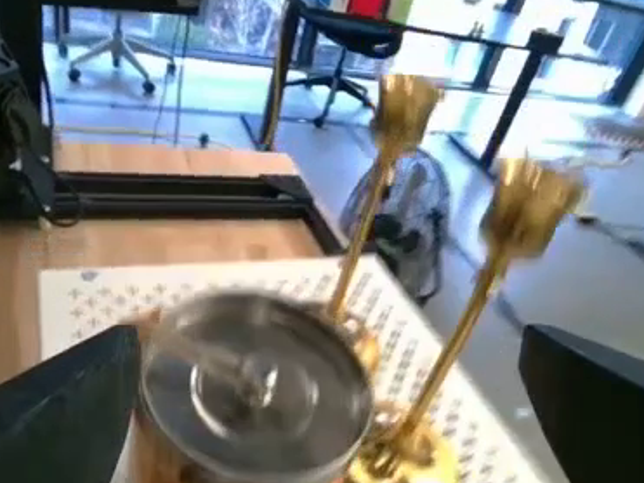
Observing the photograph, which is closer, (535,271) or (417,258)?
(417,258)

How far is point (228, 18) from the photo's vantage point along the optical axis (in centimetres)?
350.6

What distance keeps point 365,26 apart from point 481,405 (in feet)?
7.551

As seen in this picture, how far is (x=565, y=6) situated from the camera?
453.3 centimetres

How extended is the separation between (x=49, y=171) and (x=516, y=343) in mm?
1834

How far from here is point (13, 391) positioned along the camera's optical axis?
0.072 m

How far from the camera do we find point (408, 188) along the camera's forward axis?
71.26 inches

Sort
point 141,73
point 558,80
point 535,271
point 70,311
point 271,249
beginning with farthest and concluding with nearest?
point 558,80
point 141,73
point 535,271
point 271,249
point 70,311

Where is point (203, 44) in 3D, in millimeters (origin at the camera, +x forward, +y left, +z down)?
(3568, 760, -1265)

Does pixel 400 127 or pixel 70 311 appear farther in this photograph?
pixel 70 311

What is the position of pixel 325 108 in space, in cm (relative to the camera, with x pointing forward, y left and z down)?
(335.6, -1.7, -79.0)

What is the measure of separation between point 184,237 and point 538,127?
162.04 inches

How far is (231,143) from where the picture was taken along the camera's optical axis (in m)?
2.810

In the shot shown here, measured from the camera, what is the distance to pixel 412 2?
2275 mm

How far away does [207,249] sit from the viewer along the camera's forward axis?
63.3 cm

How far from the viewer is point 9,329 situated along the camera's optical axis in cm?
46.6

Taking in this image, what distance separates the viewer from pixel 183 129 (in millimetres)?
2808

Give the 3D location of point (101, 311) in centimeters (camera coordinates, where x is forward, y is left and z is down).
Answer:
(30.1, 12.1, 3.9)

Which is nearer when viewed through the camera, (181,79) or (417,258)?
(417,258)

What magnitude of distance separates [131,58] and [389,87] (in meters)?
3.327

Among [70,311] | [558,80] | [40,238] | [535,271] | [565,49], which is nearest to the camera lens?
[70,311]

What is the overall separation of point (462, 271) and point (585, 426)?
2.369 meters

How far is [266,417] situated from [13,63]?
51.1 centimetres
